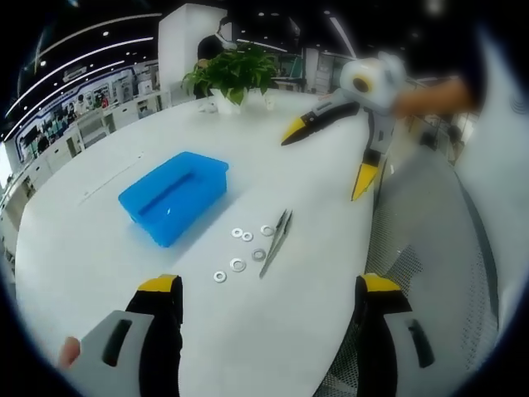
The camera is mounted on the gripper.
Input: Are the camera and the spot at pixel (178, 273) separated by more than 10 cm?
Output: Yes
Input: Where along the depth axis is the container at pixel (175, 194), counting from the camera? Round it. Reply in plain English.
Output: The depth is 30 cm.
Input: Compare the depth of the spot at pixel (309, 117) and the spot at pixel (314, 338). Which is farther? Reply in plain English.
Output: The spot at pixel (309, 117) sits farther back.
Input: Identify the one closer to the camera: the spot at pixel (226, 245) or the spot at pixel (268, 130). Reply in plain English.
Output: The spot at pixel (226, 245) is the nearer one.
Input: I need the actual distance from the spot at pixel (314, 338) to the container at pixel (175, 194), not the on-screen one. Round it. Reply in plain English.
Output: It's about 31 cm.
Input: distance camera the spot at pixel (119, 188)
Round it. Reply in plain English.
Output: About 30 cm.
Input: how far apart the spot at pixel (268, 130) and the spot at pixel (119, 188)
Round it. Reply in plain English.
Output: That's roughly 48 cm.
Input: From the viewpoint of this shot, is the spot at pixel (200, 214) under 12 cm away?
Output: No
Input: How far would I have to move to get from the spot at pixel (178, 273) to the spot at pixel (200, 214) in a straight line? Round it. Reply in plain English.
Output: Just about 10 cm.
